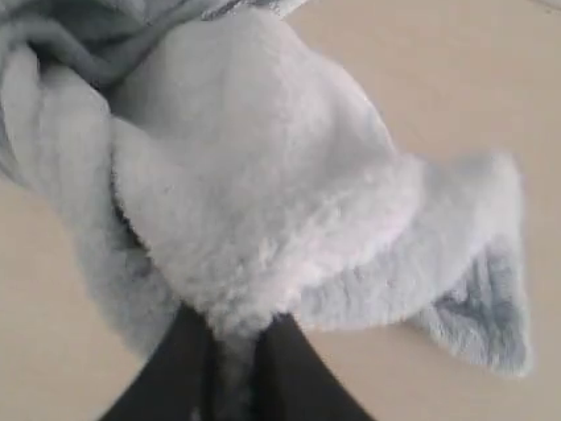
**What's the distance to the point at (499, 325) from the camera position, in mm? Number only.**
337

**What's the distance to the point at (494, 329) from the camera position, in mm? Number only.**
338

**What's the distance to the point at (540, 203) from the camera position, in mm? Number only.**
363

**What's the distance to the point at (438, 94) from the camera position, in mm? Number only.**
368

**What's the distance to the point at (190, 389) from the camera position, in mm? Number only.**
84

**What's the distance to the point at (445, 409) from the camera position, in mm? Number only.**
341

